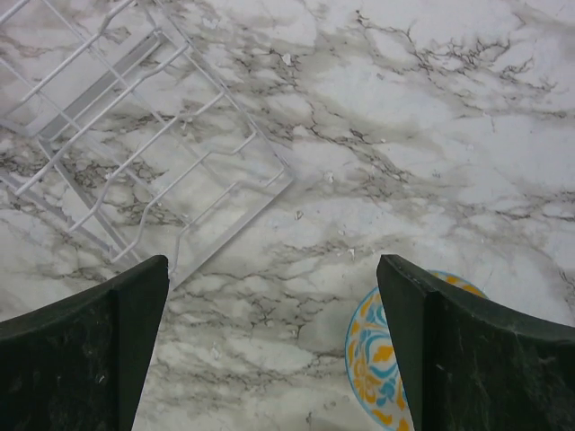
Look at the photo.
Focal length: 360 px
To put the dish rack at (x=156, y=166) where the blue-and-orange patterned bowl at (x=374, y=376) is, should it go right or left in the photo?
right

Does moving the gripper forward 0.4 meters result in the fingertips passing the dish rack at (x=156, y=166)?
Yes.

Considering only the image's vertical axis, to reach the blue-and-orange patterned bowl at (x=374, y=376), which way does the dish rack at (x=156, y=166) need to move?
down

